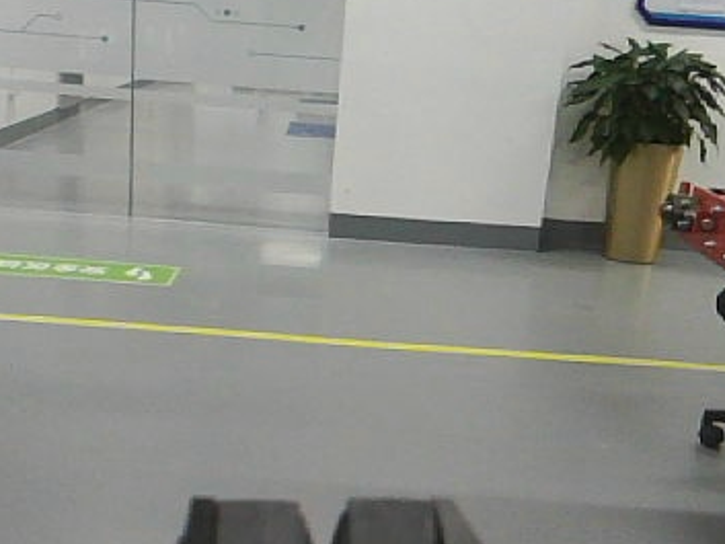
How far does the camera sit from the surface at x=473, y=501, in feet?
7.2 ft

At what distance from the camera does the green floor sign @ x=70, y=269 appear, in feet?
12.4 ft

Straight-line distance, the surface at x=582, y=452 to the green floor sign @ x=70, y=269, in feet?
6.9 ft

What's the camera depth reading for the potted plant @ x=645, y=115, in feet?
14.5 ft

Distance from camera to the surface at x=582, y=452: does it exceed 4.7 ft? Return a boolean.
true

In this picture, how far from the camera is the surface at x=600, y=425, in feet?
8.8 ft

